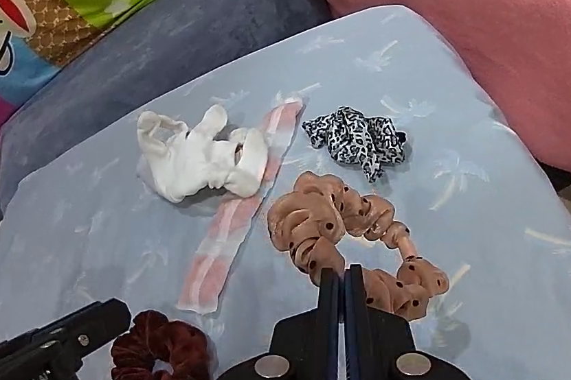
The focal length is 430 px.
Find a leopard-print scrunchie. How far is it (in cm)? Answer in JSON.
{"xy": [360, 135], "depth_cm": 30.2}
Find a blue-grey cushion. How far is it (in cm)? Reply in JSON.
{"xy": [174, 29], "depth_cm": 73.1}
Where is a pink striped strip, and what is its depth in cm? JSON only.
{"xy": [226, 248], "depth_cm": 30.3}
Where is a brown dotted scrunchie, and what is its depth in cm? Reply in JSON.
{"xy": [319, 221], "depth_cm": 14.7}
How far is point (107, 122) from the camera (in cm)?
62.2
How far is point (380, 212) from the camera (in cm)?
16.4
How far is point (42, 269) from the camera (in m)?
0.376
